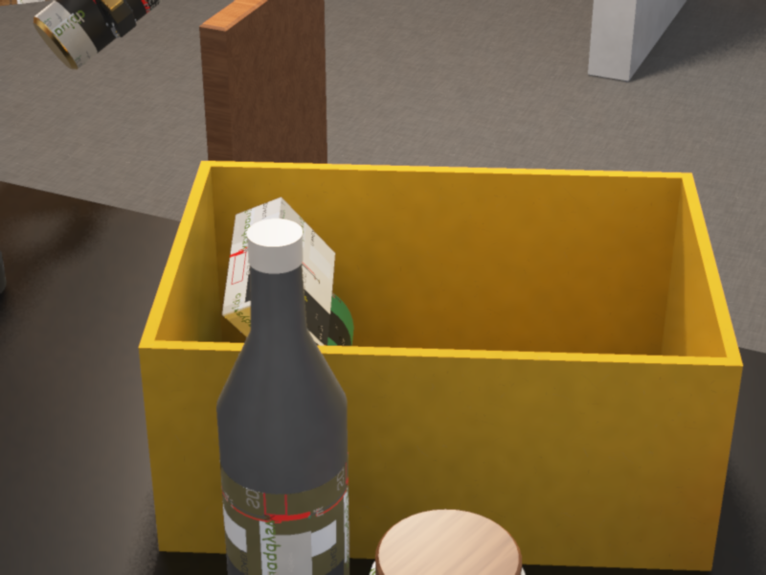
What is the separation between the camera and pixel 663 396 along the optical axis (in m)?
0.956

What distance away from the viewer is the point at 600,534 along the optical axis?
101.8 cm

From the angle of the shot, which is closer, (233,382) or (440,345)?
(233,382)

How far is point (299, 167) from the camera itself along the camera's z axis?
1.169 m

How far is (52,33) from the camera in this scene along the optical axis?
1.481 meters

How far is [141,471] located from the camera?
44.14 inches

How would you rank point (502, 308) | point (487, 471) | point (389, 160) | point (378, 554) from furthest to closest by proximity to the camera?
point (389, 160) → point (502, 308) → point (487, 471) → point (378, 554)

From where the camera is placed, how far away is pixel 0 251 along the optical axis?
1.332 metres

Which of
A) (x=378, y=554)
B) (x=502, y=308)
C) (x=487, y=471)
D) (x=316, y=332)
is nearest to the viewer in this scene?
(x=378, y=554)

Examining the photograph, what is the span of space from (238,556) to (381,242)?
14.28 inches

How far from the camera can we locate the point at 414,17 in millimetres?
3525

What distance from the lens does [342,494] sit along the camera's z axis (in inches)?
35.22

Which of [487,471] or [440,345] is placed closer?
[487,471]

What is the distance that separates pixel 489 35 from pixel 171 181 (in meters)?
0.955

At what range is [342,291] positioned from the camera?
122.4 cm

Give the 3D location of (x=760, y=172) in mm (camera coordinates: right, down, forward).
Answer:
(716, -217, 2861)

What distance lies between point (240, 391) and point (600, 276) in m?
0.440

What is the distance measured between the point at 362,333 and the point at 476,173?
17.5 cm

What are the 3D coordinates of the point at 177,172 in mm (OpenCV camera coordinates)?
(-390, -219, 2861)

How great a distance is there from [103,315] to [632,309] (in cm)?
45.0

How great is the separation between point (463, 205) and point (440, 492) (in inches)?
10.40

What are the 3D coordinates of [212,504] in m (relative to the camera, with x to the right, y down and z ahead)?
(-0.116, 0.147, 1.022)

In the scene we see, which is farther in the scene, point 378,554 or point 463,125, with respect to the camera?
point 463,125
